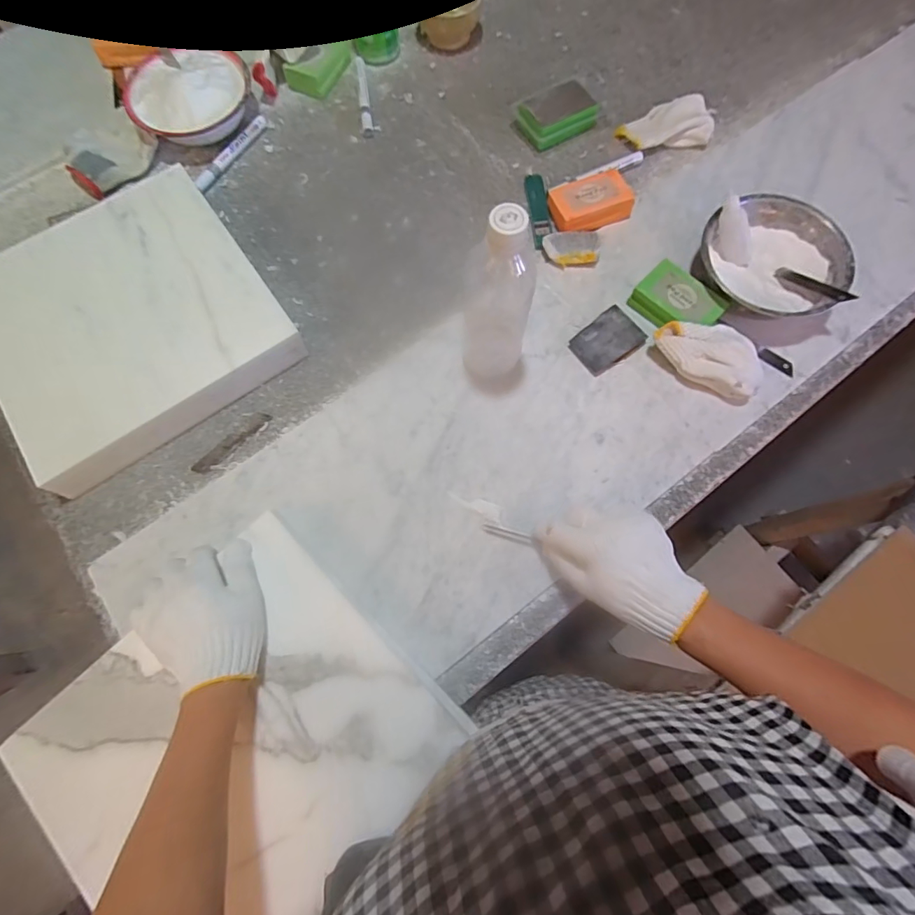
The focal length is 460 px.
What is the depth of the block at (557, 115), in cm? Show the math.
Edges: (520, 133), (592, 97)
True span across the line of sight ≈ 11.1 cm
Apparent span = sqrt((592 - 520)^2 + (133 - 97)^2) = 80 px
Distance from the camera = focal length * true span / apparent span = 460 * 11.1 / 80 = 63.8 cm
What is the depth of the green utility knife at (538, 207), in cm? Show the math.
Edges: (528, 174), (542, 250)
True span across the line of sight ≈ 10.2 cm
Apparent span = sqrt((542 - 528)^2 + (250 - 174)^2) = 77 px
Distance from the camera = focal length * true span / apparent span = 460 * 10.2 / 77 = 60.9 cm
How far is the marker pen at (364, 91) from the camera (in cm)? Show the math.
Edges: (356, 56), (370, 137)
True span across the line of sight ≈ 12.1 cm
Apparent span = sqrt((370 - 356)^2 + (137 - 56)^2) = 82 px
Distance from the camera = focal length * true span / apparent span = 460 * 12.1 / 82 = 67.9 cm
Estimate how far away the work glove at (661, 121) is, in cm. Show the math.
Edges: (615, 132), (714, 126)
True span across the line of sight ≈ 13.9 cm
Apparent span = sqrt((714 - 615)^2 + (132 - 126)^2) = 99 px
Distance from the camera = focal length * true span / apparent span = 460 * 13.9 / 99 = 64.6 cm
